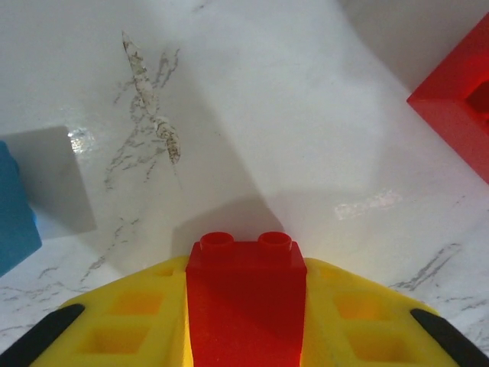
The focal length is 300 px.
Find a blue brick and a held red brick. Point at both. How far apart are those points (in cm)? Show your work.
Blue brick: at (14, 210), depth ≈ 7.8 cm
Held red brick: at (244, 298), depth ≈ 7.7 cm
Offset in the image plane ≈ 6.5 cm
Depth offset = 7.8 - 7.7 = 0.1 cm
Straight-line distance = √(offset in the image plane² + depth offset²) = √(6.5² + 0.1²) = 6.5 cm
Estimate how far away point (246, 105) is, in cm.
8.2
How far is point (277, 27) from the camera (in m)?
0.077
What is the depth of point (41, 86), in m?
0.079
